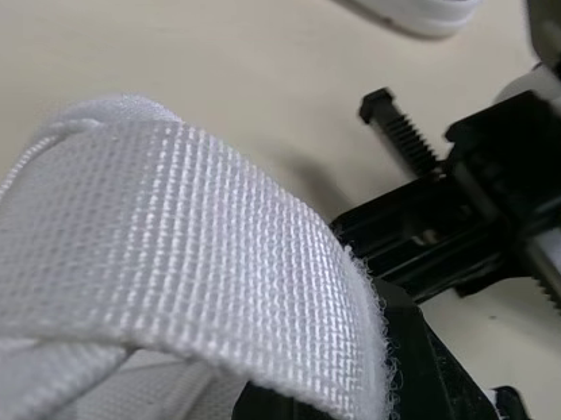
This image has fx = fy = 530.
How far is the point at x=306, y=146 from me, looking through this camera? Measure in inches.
It's 9.2 inches away.

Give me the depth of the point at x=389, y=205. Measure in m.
It's roughly 0.157 meters from the lens.

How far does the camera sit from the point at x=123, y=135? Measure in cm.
I'd say 6.4 centimeters.

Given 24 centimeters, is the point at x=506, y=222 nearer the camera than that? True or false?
True

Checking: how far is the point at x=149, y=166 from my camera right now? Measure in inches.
2.4 inches.

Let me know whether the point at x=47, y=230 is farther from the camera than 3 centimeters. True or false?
True

